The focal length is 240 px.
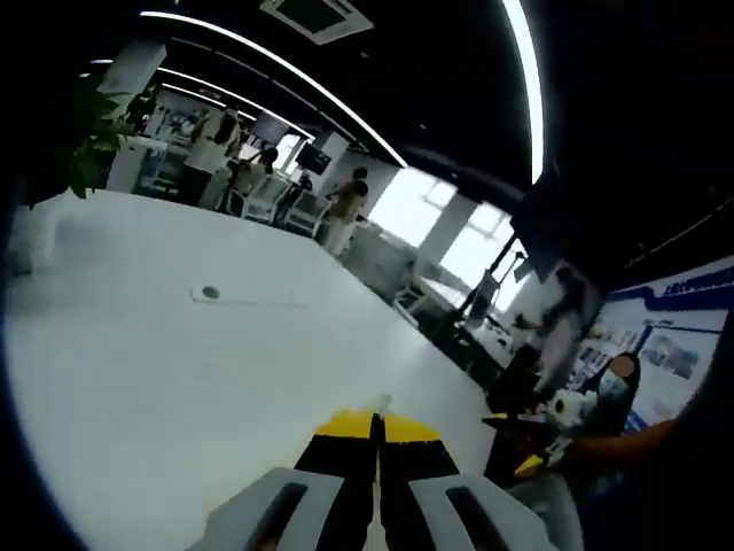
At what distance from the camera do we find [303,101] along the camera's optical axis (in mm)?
3798

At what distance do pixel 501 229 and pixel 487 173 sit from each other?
4.044ft

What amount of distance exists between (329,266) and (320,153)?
298.4 cm

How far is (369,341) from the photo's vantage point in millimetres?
624

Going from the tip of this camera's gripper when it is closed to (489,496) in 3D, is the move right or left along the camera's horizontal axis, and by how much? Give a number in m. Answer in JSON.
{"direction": "right", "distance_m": 0.032}

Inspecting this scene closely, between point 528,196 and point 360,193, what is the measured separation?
3037mm

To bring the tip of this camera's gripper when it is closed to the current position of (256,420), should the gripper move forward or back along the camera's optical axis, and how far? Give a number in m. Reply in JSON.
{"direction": "forward", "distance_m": 0.127}

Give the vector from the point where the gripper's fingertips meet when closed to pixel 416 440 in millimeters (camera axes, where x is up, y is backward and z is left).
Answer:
(-3, 43, -17)

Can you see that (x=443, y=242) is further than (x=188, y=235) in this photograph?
Yes

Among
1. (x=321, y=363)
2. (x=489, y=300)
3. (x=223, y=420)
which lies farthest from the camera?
(x=489, y=300)

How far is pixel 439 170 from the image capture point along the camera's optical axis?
482.9cm

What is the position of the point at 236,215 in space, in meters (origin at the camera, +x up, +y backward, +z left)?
(0.914, -2.171, 1.537)

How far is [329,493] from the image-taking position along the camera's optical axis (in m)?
0.049

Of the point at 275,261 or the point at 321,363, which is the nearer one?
the point at 321,363

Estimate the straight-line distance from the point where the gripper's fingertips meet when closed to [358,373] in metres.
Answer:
0.365

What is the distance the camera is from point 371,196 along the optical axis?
569.1 cm

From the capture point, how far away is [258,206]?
2.281 metres

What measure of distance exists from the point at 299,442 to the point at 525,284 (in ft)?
15.326

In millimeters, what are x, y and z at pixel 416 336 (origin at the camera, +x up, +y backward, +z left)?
(-131, -856, -132)

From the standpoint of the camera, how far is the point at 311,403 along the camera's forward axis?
33.6 cm

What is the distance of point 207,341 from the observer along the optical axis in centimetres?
30.0

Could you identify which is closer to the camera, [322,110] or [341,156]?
[322,110]

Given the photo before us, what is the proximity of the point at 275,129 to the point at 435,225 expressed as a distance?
3.679m

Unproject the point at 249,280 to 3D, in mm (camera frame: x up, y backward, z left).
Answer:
(47, -525, 314)

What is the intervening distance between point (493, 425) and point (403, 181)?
584.9cm

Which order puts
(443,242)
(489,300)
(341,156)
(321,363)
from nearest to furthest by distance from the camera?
(321,363) < (489,300) < (443,242) < (341,156)

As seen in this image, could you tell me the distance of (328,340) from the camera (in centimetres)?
51.9
